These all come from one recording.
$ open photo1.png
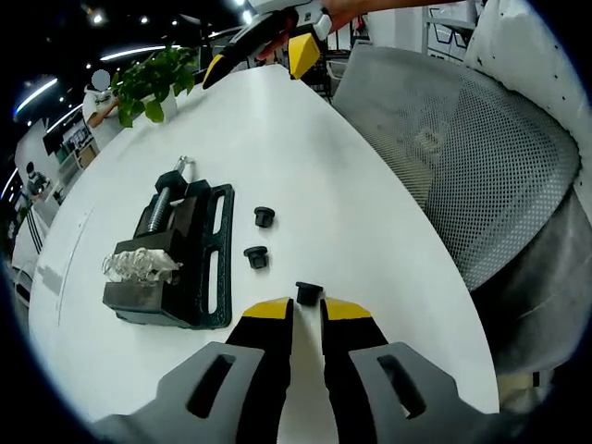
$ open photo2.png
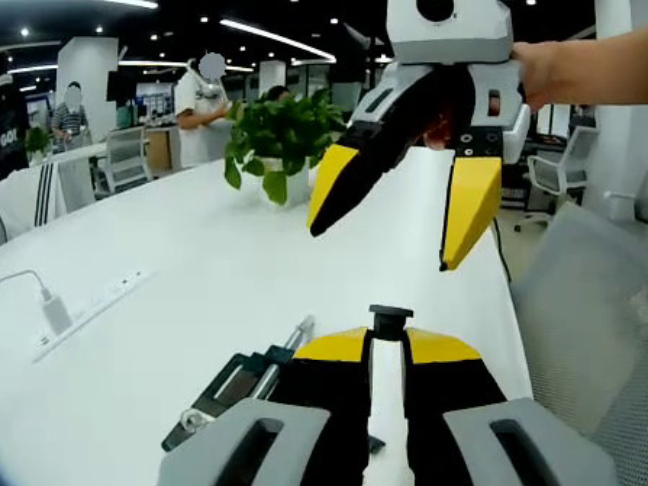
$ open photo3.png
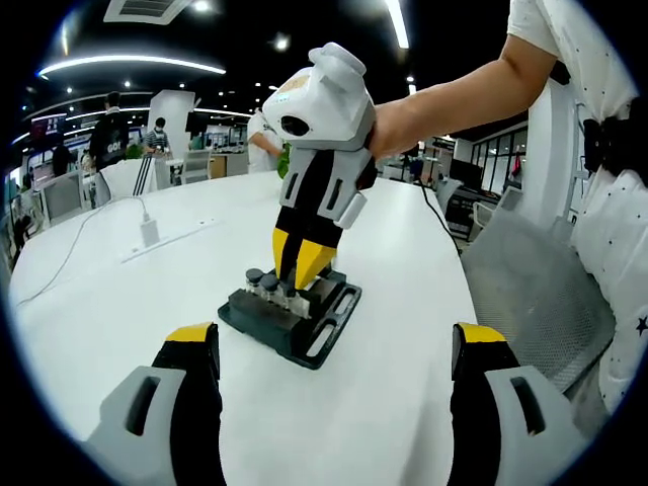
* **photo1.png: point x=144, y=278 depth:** 9.5 centimetres.
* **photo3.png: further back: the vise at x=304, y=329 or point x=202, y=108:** Point x=202, y=108.
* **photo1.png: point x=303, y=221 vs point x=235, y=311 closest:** Point x=235, y=311.
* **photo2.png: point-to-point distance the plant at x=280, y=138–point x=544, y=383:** 70.7 centimetres.
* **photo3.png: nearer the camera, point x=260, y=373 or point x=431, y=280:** Point x=260, y=373.
